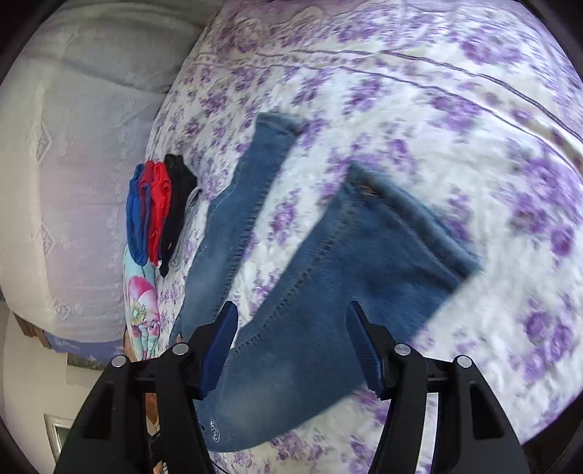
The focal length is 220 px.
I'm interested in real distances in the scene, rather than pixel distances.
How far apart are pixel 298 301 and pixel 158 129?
0.70 meters

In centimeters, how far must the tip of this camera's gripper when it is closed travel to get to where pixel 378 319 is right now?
5.4

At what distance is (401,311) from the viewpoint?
0.12 meters

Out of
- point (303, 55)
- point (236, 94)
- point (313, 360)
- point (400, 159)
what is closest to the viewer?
point (400, 159)

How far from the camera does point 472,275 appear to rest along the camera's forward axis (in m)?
0.10

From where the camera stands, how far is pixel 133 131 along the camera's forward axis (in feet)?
1.70

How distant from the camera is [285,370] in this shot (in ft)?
0.65

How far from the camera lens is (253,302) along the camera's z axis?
264 millimetres

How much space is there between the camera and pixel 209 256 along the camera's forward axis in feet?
1.15

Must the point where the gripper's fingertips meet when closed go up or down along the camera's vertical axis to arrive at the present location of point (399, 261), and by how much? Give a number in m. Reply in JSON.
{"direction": "up", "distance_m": 0.029}

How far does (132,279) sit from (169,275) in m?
0.23

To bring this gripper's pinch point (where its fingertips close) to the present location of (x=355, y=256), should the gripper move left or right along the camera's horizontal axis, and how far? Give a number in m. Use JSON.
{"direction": "right", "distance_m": 0.043}

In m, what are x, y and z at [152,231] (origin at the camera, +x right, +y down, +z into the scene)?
(-0.330, -0.041, 0.456)

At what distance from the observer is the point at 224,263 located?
0.32 meters

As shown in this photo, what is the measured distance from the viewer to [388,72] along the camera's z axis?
15.3cm

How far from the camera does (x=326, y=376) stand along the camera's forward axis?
0.16 m

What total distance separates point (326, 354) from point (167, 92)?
79.9 centimetres

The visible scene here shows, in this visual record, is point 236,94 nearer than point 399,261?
No

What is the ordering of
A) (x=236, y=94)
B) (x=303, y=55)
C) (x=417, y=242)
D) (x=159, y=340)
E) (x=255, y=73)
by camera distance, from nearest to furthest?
1. (x=417, y=242)
2. (x=303, y=55)
3. (x=255, y=73)
4. (x=236, y=94)
5. (x=159, y=340)

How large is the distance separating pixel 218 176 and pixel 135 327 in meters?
0.62

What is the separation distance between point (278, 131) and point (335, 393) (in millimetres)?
291

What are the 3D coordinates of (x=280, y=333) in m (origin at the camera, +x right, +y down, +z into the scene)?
(-0.012, 0.083, 0.210)

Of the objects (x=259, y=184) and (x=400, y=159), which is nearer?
(x=400, y=159)

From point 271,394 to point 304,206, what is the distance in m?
0.20

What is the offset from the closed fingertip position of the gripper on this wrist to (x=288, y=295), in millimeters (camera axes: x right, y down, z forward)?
(-6, 7, 81)

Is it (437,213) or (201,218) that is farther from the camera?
(201,218)

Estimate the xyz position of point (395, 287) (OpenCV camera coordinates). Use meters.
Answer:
(0.062, 0.023, 0.125)
